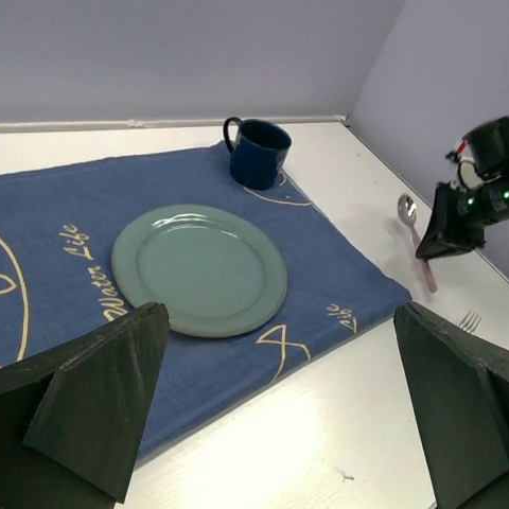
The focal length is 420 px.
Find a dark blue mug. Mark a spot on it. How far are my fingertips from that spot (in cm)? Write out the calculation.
Where the fingertips would meet: at (281, 305), depth ≈ 14.9 cm
Dark blue mug: at (260, 147), depth ≈ 64.3 cm
Forward = object depth - fingertip depth = 64.3 - 14.9 = 49.4 cm
Right of the fingertips ≈ -5.2 cm
Down from the fingertips ≈ -19.1 cm
Distance = sqrt(forward^2 + right^2 + down^2) = sqrt(49.4^2 + (-5.2)^2 + (-19.1)^2) = 53.2 cm
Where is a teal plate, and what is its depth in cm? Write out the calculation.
Location: (194, 259)
Edge pixels: (115, 242), (283, 298)
Span in pixels = sqrt((283 - 115)^2 + (298 - 242)^2) = 177 px
Actual span ≈ 21.9 cm
Distance from the camera = focal length * actual span / span in pixels = 420 * 21.9 / 177 = 52.0 cm
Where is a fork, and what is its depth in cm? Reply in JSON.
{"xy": [472, 317], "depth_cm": 67.0}
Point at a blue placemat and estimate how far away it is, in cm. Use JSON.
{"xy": [36, 232], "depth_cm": 48.3}
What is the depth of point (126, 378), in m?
0.12
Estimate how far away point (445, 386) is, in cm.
10.2
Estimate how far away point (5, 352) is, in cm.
38.4
